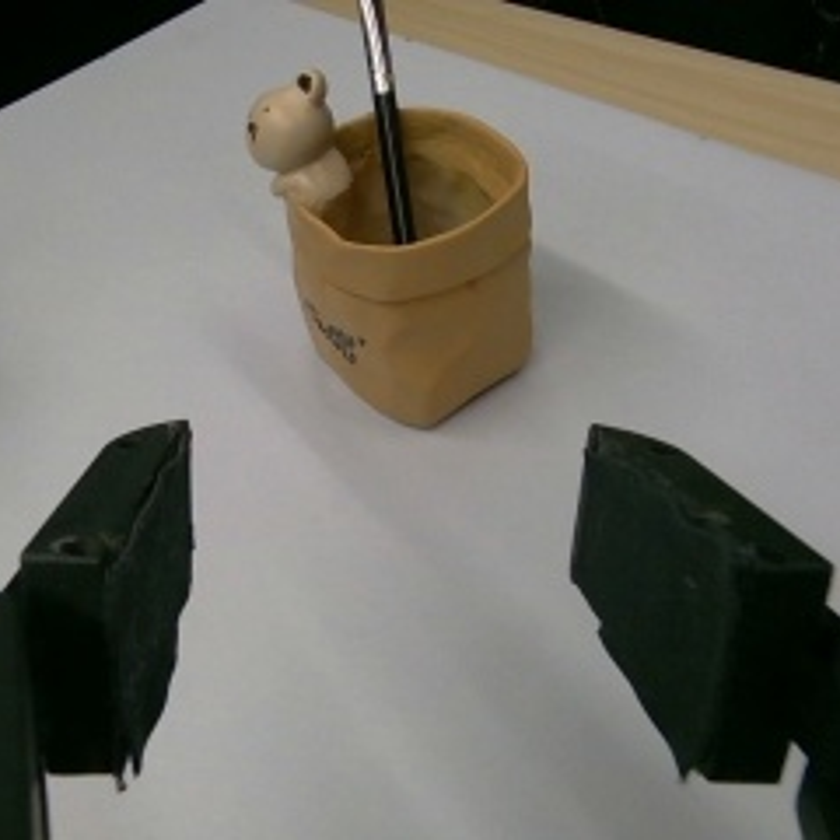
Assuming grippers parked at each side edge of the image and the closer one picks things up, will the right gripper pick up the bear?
No
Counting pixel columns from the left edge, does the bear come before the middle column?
Yes
